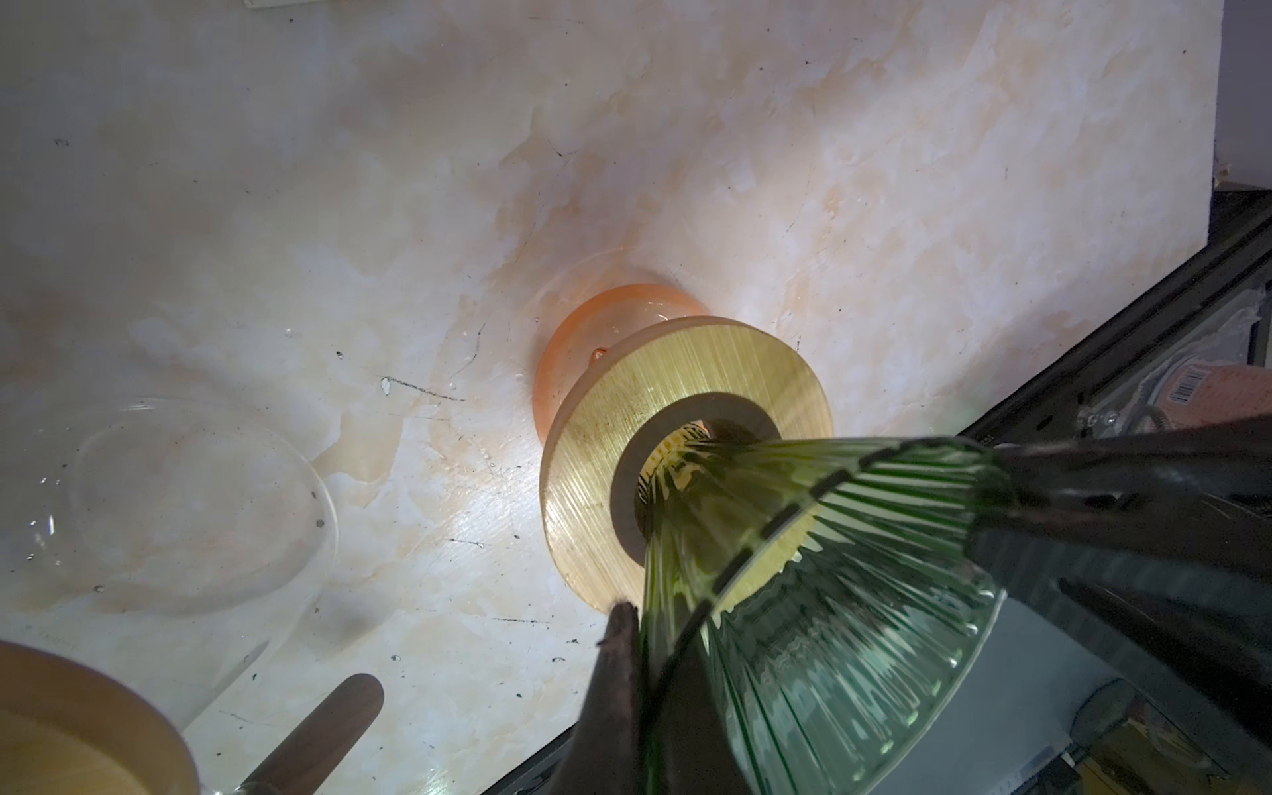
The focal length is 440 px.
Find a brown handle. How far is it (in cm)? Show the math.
Location: (293, 771)
Endpoints: (299, 724), (338, 763)
Span in the image = √((338 - 299)² + (763 - 724)²) = 55 px
True span ≈ 2.1 cm
Depth = focal length × true span / span in the image = 440 × 2.1 / 55 = 16.8 cm
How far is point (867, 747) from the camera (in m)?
0.114
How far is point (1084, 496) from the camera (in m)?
0.095
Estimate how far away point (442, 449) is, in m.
0.214
